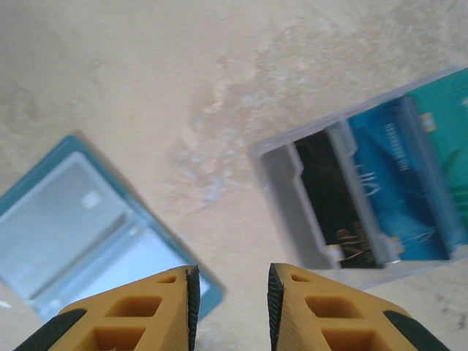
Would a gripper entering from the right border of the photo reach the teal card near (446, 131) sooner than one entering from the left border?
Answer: yes
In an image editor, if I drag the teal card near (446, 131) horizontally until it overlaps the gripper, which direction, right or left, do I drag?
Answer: left
